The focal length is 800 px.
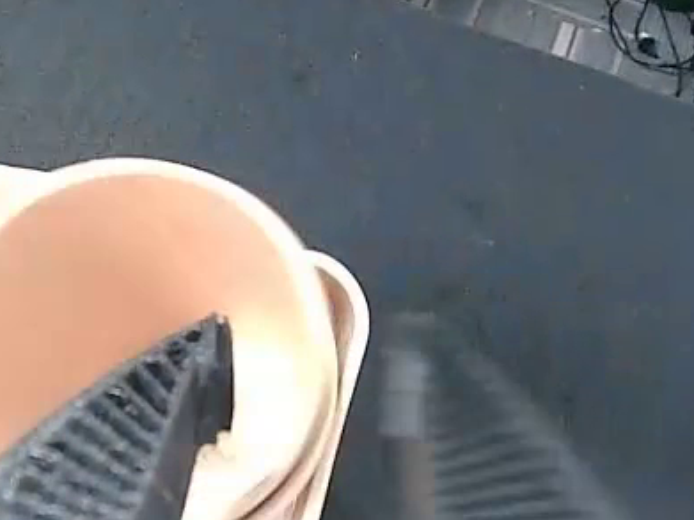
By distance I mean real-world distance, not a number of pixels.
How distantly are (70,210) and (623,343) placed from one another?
0.802 ft

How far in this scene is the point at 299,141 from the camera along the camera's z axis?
36.0cm

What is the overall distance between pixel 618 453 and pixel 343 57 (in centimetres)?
20.9

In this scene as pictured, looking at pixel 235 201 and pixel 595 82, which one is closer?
pixel 235 201

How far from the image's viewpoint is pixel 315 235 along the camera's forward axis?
1.131ft

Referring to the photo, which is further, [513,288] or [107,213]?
[513,288]

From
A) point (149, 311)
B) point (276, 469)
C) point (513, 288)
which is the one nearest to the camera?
point (276, 469)

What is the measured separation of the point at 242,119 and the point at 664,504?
235 millimetres

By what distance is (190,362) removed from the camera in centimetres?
11.7

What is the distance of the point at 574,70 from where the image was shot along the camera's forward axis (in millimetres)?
382

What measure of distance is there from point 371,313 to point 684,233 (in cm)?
14.3

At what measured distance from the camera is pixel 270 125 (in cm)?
36.1

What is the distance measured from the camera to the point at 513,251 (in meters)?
0.349

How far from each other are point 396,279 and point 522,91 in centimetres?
11.2

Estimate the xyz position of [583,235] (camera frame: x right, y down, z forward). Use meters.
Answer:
(0.103, -0.011, 0.354)

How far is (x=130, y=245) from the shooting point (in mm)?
187

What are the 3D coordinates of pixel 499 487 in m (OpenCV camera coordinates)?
(0.017, 0.026, 0.094)

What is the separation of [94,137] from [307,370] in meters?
0.228

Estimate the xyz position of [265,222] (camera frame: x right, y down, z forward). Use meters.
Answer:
(-0.018, -0.008, 0.173)

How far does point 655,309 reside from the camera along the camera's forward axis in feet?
1.134

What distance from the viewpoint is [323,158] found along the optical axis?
35.7cm

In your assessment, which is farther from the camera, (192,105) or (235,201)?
(192,105)

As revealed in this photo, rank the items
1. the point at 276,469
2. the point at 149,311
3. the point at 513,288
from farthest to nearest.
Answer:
the point at 513,288 → the point at 149,311 → the point at 276,469
